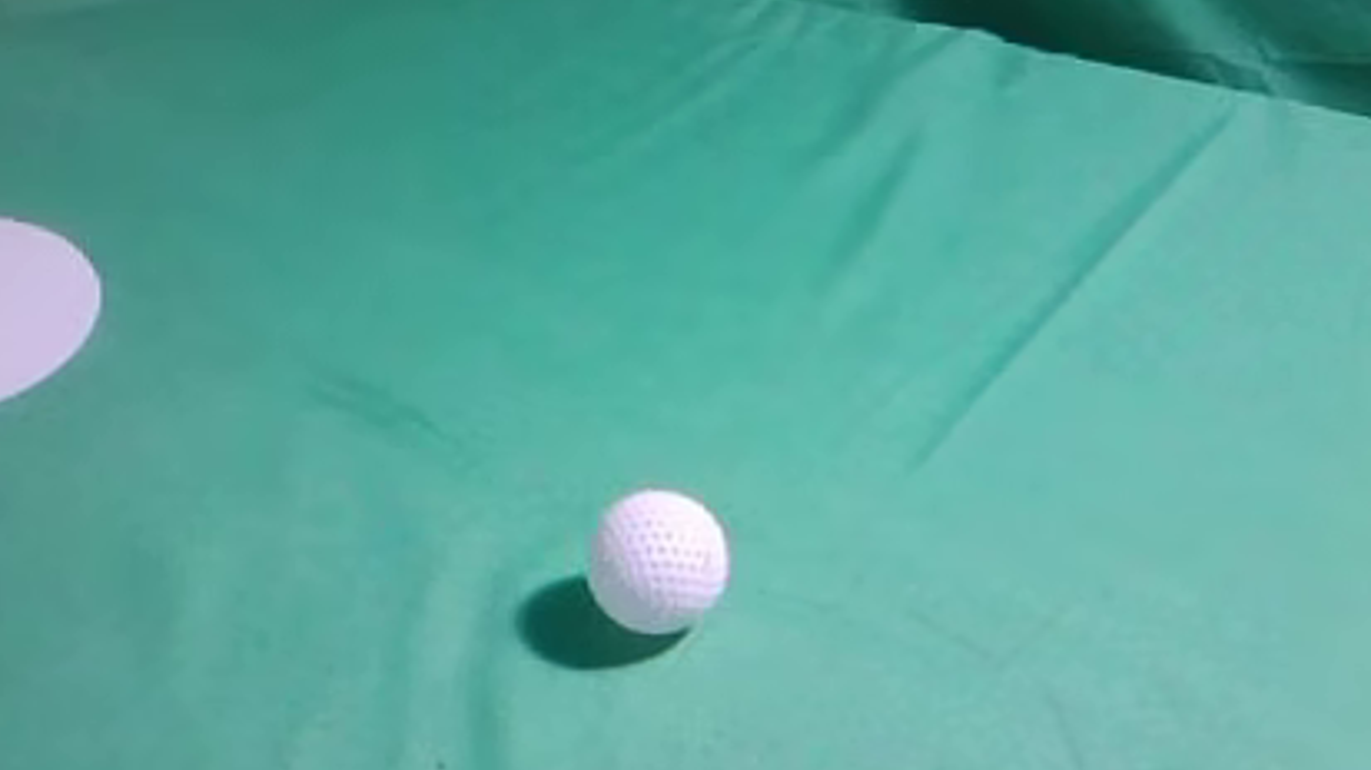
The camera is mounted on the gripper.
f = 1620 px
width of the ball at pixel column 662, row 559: 3.8 centimeters
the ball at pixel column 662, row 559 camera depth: 42.8 centimeters
